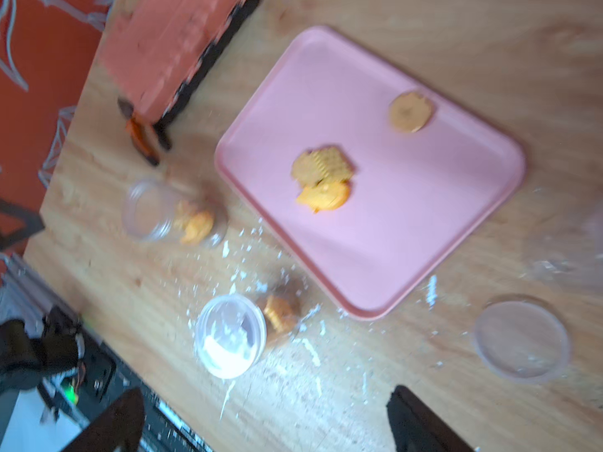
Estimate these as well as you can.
Compared with the right side of the image, does the left side show more or less of the tan cookie @ (412,108)?
Less.
Starting at the middle of the photo, does the path to the pink tray @ (434,177) head away from or towards the left border?
Away from.
If a wipe transition reveals the image starting from the left edge, is the gripper revealed before or after the tan cookie @ (412,108)?
Before.
